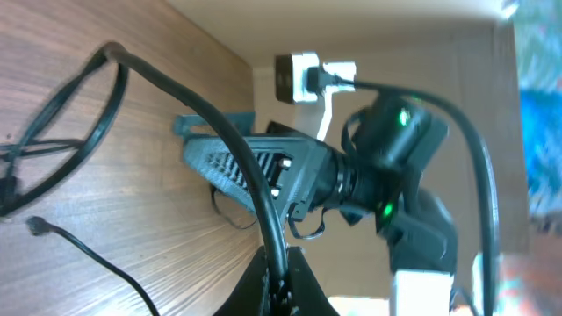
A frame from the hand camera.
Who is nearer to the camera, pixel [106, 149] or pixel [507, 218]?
pixel [106, 149]

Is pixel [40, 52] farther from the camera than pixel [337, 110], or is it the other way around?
pixel [337, 110]

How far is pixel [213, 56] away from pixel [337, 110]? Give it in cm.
approximately 41.3 cm

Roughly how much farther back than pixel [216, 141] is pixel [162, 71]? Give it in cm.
approximately 39.9 cm

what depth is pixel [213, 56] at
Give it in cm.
approximately 75.7 cm

